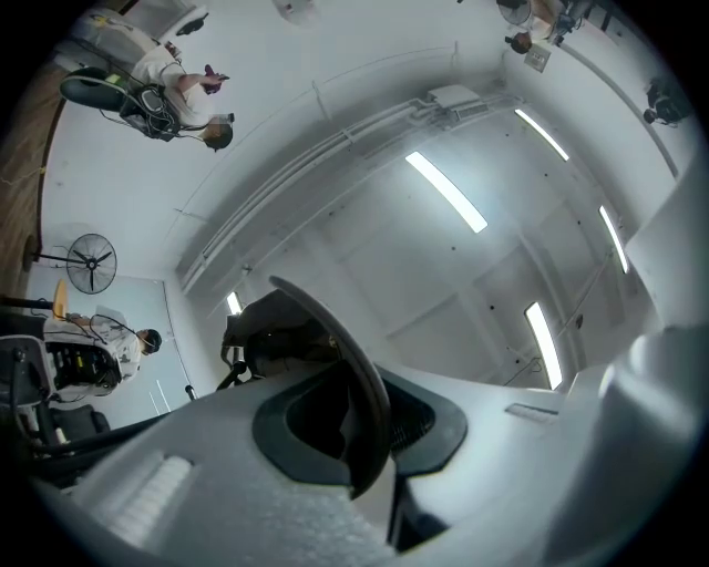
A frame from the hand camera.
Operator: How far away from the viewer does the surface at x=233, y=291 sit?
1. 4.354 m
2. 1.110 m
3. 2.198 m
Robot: 3. 2.198 m
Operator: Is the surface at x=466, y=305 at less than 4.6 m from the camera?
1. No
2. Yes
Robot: 2. Yes
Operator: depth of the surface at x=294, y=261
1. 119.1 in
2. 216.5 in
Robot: 1. 119.1 in
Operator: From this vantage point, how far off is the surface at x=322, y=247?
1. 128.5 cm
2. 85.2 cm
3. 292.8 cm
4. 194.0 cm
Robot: 3. 292.8 cm
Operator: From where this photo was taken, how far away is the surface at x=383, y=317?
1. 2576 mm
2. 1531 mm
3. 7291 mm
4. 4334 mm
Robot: 1. 2576 mm
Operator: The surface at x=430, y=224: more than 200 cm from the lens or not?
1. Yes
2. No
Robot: 1. Yes
